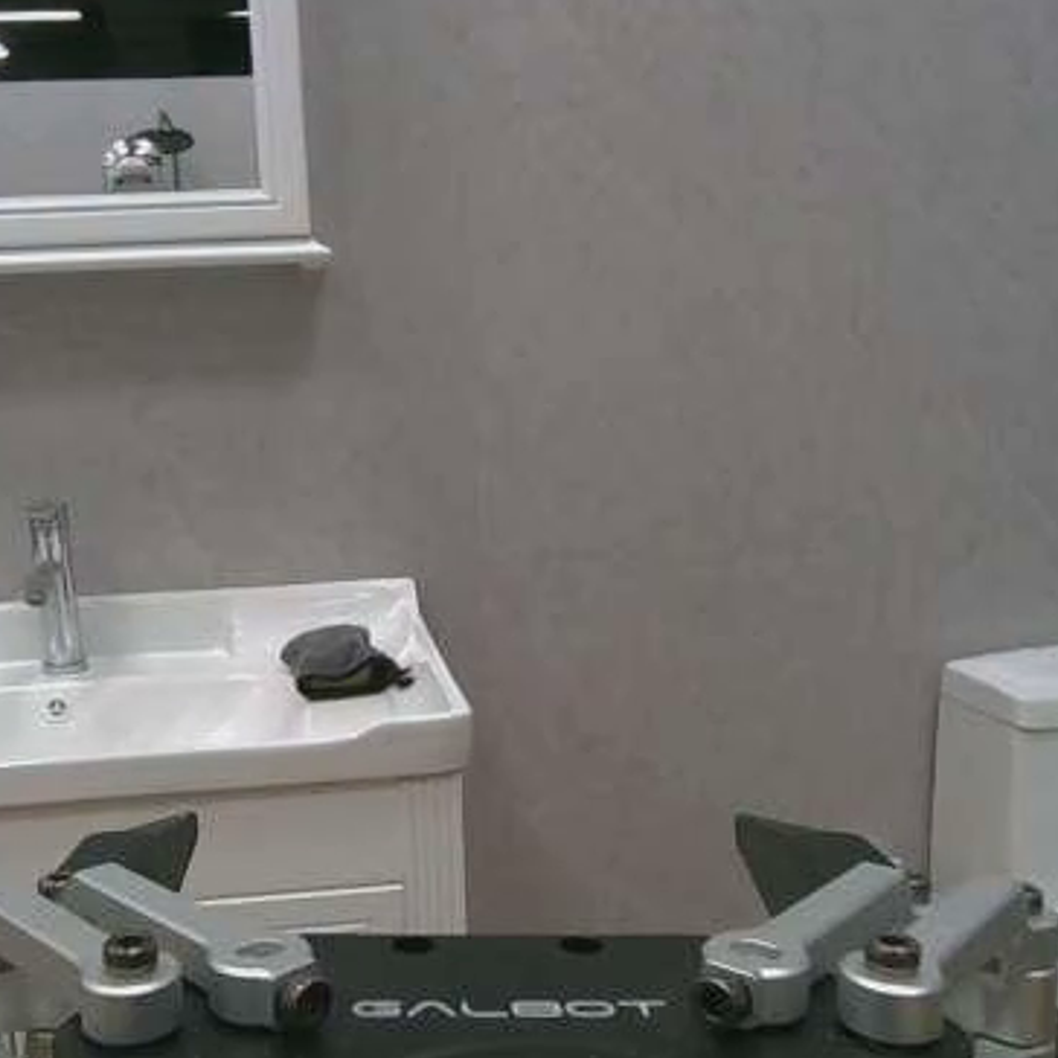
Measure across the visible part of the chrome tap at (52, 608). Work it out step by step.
Physical span ≈ 19.4 cm
Opposite edges: (39, 501), (60, 671)
Apparent span = √((60 − 39)² + (671 − 501)²) = 171 px
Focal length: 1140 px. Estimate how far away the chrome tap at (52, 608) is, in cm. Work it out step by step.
Depth = focal length × physical span ÷ apparent span = 1140 × 19.4 ÷ 171 = 129.3 cm
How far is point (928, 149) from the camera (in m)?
1.353
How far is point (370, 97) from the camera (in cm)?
127.4
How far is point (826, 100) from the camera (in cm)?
133.0
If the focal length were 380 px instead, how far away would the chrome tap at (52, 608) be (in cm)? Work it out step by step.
Depth = focal length × physical span ÷ apparent span = 380 × 19.4 ÷ 171 = 43.1 cm
